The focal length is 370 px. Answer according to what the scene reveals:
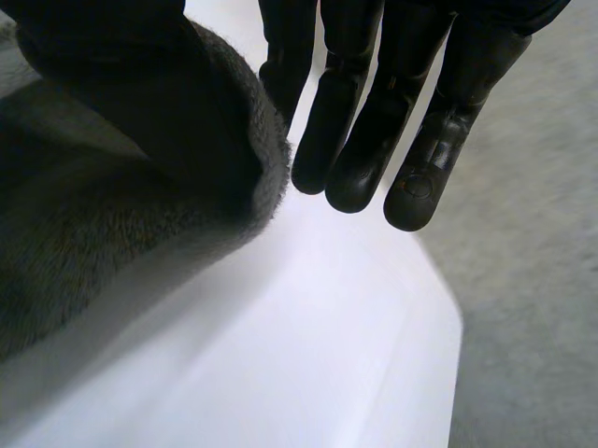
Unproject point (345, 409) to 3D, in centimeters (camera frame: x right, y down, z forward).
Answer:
(4.2, 16.2, 31.4)

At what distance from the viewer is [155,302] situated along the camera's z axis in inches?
8.98

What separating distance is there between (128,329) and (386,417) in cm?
26.6

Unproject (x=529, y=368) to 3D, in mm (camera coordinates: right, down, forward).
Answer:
(405, 256, 632)

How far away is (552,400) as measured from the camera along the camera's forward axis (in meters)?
0.630

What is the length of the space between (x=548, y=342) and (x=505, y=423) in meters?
0.198

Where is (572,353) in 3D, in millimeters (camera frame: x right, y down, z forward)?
(449, 215, 592)

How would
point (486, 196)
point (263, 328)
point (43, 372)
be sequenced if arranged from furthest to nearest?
1. point (486, 196)
2. point (263, 328)
3. point (43, 372)

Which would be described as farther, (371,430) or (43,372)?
(371,430)

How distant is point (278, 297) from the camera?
30.9 centimetres

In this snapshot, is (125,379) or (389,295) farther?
(389,295)

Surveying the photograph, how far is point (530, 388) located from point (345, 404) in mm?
512

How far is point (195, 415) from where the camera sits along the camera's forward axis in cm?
21.5

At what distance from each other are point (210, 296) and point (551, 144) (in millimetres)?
521

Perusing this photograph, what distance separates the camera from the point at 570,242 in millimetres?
545

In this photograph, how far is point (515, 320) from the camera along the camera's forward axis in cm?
61.9

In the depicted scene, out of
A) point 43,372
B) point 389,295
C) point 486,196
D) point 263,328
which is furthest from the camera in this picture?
point 486,196

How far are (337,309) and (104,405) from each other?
8.94 inches

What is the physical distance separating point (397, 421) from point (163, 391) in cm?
25.9

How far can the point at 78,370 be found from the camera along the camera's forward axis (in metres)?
0.183

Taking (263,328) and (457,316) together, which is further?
(457,316)

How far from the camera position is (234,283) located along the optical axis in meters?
0.280

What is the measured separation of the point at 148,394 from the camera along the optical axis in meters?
0.202
